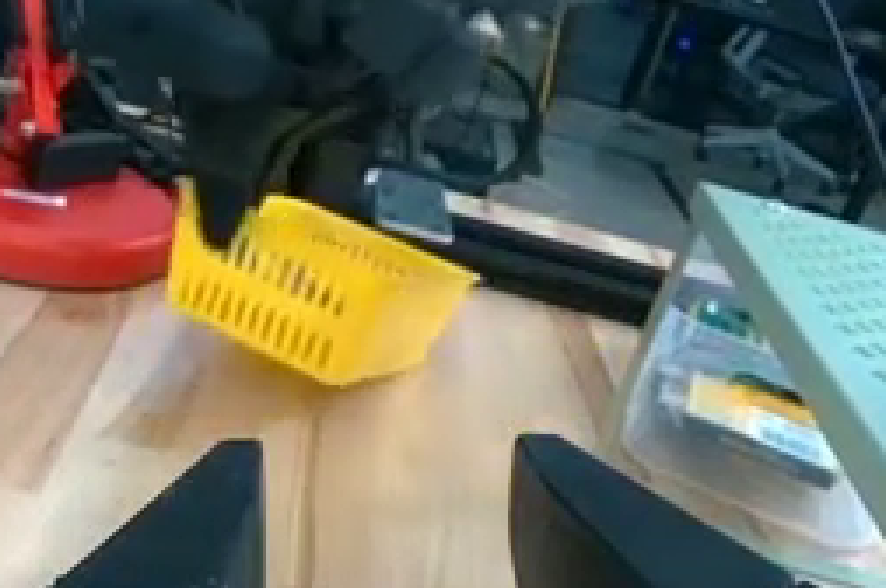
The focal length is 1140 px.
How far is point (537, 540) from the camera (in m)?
0.100
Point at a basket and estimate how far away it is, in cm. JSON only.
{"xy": [337, 299], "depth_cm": 47.3}
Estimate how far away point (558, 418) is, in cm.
58.4
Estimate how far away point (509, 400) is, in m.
0.587
